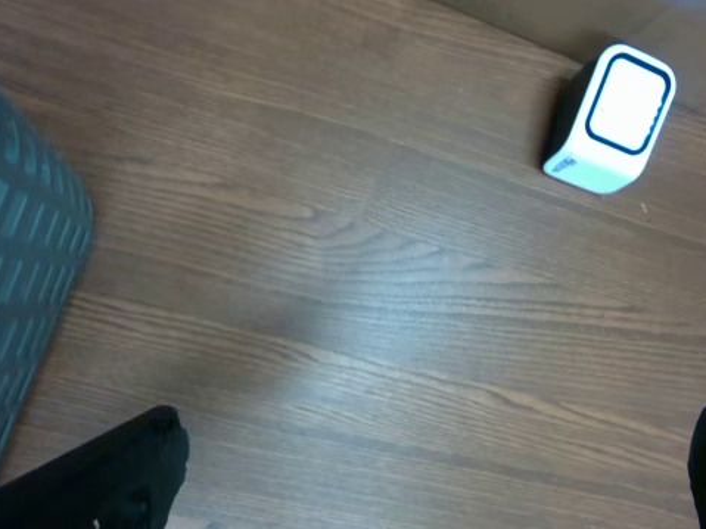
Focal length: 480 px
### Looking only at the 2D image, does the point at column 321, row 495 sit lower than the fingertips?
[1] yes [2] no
[1] yes

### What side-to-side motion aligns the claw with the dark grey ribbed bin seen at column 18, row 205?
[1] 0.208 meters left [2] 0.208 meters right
[1] 0.208 meters left

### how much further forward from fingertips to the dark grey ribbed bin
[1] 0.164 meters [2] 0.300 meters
[1] 0.164 meters

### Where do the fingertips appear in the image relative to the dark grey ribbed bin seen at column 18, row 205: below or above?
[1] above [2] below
[2] below

